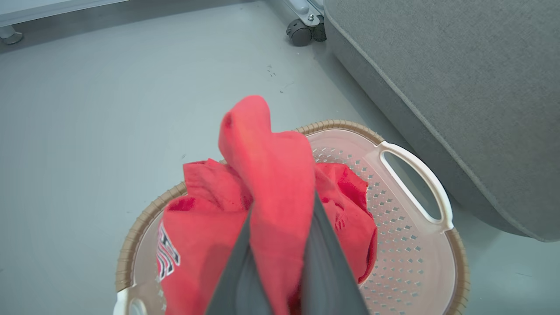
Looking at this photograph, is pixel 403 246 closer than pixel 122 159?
Yes

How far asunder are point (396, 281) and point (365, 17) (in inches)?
15.72

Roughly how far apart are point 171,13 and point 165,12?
0.046 feet

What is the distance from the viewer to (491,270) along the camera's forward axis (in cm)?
36.8

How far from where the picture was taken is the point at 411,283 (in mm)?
244

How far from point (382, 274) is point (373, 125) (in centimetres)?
29.4

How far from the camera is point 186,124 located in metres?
0.40

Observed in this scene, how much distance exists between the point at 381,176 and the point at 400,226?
0.230 feet

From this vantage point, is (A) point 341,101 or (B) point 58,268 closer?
(B) point 58,268

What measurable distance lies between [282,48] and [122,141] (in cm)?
39.8

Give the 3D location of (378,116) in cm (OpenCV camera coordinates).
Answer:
(22.0, -7.7, 48.0)

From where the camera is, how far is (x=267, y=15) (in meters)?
0.57

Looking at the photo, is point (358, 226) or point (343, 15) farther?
point (343, 15)

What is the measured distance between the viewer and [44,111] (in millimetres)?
360

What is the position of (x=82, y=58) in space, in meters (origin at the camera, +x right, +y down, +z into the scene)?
(-0.410, -0.190, 0.421)

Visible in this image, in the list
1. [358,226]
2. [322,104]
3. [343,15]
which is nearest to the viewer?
[358,226]

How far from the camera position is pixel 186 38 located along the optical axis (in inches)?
19.25

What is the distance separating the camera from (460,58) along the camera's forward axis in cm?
26.1

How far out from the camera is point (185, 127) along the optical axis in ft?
1.28

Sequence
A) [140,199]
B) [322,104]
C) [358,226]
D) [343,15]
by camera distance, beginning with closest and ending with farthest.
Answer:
[358,226], [140,199], [343,15], [322,104]

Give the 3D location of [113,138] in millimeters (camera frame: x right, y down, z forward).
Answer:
(-289, -20, 361)

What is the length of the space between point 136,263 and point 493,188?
431mm

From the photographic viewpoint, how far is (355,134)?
0.866ft
